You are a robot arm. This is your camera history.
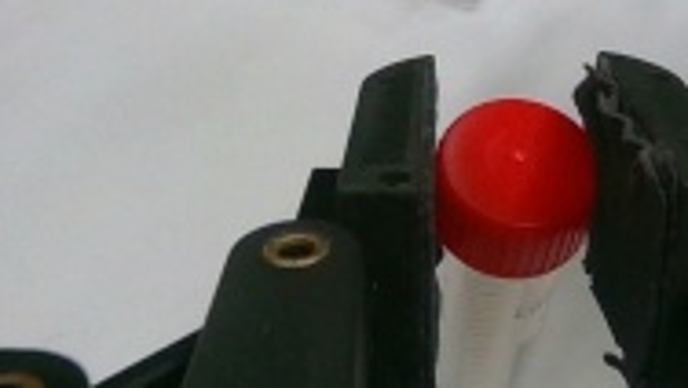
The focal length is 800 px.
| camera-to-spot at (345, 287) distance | 6.8 cm. |
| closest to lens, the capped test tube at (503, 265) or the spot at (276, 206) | The capped test tube at (503, 265). |
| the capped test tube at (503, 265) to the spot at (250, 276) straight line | 3.2 cm. |
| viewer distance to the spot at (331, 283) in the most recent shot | 6.9 cm. |
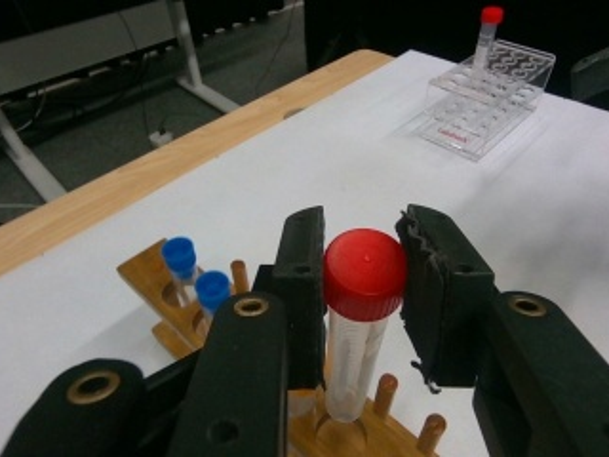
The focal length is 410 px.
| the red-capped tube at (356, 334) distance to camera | 9.7 cm. |
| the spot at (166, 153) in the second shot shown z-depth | 52.9 cm. |
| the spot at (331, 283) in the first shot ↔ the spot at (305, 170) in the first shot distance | 28.1 cm. |
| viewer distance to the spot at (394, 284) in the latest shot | 8.6 cm. |
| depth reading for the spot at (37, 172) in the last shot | 148.2 cm. |
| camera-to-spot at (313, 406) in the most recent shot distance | 19.2 cm. |
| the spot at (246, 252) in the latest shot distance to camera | 37.8 cm. |
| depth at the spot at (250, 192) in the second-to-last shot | 34.4 cm. |
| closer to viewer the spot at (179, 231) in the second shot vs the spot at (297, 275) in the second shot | The spot at (297, 275) in the second shot. |
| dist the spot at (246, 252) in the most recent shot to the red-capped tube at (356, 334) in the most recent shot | 28.9 cm. |
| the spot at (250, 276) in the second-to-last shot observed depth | 7.0 cm. |
